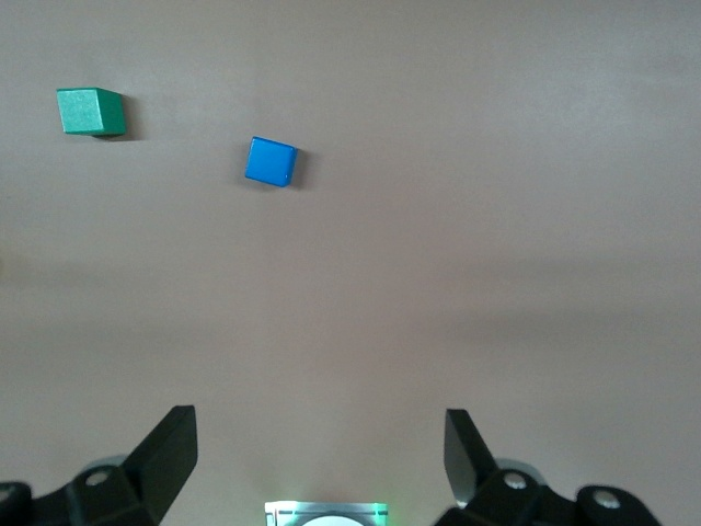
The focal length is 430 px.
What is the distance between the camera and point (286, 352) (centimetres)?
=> 61.3
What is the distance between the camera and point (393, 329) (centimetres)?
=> 60.4
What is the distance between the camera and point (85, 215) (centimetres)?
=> 56.9
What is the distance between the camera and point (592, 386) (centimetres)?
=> 62.3
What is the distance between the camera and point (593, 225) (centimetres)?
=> 56.8
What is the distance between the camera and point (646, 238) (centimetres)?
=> 57.2
